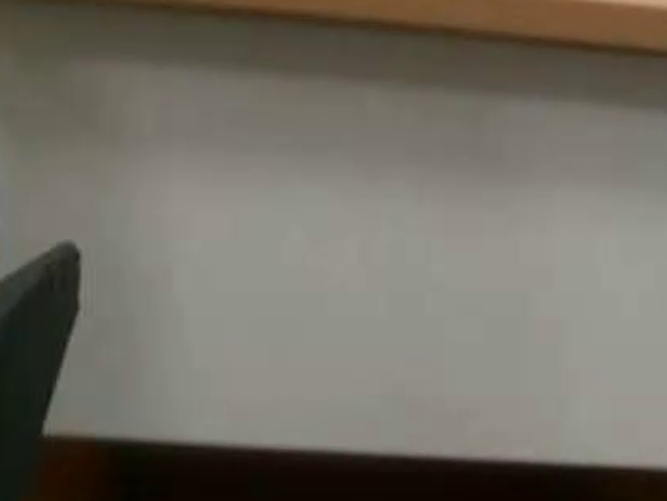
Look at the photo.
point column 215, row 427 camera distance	0.35 m
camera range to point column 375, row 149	0.32 m
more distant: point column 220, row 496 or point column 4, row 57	point column 220, row 496
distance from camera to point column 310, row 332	0.34 m
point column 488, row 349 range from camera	0.35 m
